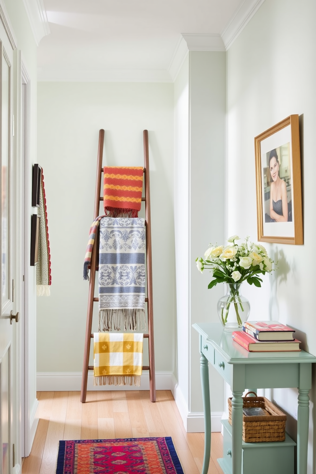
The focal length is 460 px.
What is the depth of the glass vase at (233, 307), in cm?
226.8
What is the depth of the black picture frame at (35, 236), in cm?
278.9
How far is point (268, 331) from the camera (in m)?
1.874
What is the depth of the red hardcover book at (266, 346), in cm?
187.2
